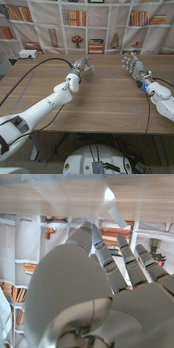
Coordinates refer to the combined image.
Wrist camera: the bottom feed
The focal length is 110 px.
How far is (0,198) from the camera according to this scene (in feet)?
1.391

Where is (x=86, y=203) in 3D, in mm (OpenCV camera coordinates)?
(1, -154, 321)

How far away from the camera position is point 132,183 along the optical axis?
18.7 cm

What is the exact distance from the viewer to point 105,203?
294 millimetres

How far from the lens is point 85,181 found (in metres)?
0.216

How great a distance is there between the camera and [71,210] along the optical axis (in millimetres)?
421

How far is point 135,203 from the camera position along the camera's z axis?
0.260 meters

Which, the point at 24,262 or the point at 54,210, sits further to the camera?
the point at 24,262

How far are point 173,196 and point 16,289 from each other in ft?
2.955

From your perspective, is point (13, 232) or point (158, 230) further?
point (13, 232)

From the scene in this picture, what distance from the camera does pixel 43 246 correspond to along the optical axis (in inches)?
25.56

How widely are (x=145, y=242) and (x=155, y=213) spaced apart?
0.407ft

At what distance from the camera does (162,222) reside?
352 millimetres

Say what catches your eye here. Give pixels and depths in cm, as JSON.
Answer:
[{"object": "screen protector", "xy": [108, 195], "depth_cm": 25.0}]

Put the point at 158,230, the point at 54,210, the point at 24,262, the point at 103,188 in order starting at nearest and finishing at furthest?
the point at 103,188
the point at 158,230
the point at 54,210
the point at 24,262

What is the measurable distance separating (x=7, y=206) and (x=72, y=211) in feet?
0.990

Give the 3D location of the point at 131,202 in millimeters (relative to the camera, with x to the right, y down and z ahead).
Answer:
(113, -135, 257)

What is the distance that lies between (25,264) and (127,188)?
27.25 inches
